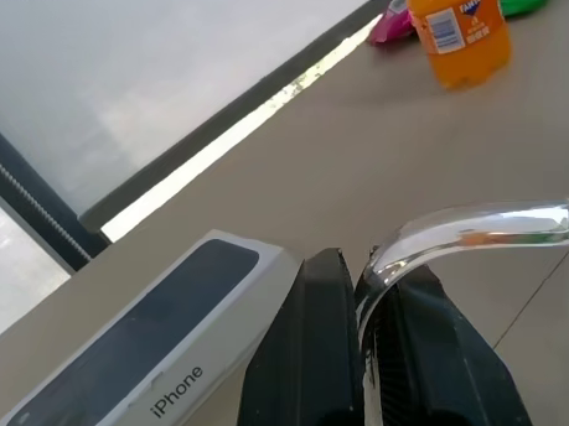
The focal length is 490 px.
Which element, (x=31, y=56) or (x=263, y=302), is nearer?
(x=263, y=302)

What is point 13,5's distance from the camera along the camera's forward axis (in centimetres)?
58.2

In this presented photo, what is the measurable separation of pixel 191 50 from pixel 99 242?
0.996 feet

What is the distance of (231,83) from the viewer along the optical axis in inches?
29.87

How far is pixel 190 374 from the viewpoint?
24.2 cm

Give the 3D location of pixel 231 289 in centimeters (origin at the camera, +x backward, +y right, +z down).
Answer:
(-26.1, -2.8, 4.0)

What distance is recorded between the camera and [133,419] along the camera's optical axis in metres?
0.228

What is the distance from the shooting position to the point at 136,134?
0.703 meters

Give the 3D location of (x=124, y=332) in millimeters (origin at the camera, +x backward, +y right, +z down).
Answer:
(-289, -93, 70)

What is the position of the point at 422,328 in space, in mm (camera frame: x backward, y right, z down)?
(-68, 20, 16)

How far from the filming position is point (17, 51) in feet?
1.949

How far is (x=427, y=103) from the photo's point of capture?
406mm

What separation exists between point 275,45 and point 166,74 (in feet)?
0.610

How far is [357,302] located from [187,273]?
0.238 metres

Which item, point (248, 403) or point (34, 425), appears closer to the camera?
point (248, 403)

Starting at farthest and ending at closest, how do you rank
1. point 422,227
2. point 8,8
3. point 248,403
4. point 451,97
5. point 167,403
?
point 8,8
point 451,97
point 167,403
point 422,227
point 248,403

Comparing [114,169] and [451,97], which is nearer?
[451,97]

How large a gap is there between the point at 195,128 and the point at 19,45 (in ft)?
0.810

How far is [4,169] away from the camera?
0.603 m

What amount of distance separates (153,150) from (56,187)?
14.0 centimetres

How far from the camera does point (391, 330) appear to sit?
0.072 metres

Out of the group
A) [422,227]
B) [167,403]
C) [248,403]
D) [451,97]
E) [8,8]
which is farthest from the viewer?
[8,8]

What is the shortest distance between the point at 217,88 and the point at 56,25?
0.752 ft
